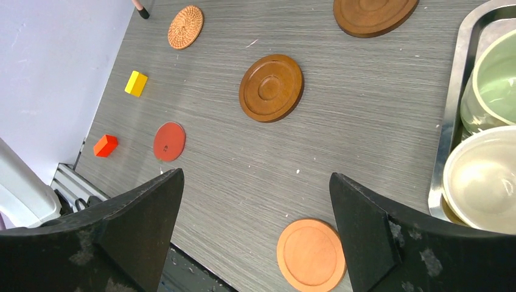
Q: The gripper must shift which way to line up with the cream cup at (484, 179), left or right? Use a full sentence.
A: To line up with the cream cup at (484, 179), the gripper must shift right.
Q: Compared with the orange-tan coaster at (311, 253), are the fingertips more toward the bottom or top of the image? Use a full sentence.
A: The fingertips are nearer the top of the image than the orange-tan coaster at (311, 253).
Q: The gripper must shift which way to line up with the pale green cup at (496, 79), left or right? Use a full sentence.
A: To line up with the pale green cup at (496, 79), the gripper must shift right.
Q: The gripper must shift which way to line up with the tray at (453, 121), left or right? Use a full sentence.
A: To line up with the tray at (453, 121), the gripper must shift right.
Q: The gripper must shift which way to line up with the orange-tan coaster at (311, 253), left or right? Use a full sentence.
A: To line up with the orange-tan coaster at (311, 253), the gripper must shift right.
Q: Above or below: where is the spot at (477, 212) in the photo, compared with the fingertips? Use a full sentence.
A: The spot at (477, 212) appears below the fingertips in the photo.
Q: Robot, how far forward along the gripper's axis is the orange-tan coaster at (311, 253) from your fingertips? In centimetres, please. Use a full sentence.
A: Along the tool axis, the orange-tan coaster at (311, 253) sits beyond the tool tip by 2.3 centimetres.
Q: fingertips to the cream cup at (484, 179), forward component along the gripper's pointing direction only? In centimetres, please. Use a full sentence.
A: Looking down the gripper's axis, the fingertips are behind the cream cup at (484, 179) by 5.9 centimetres.
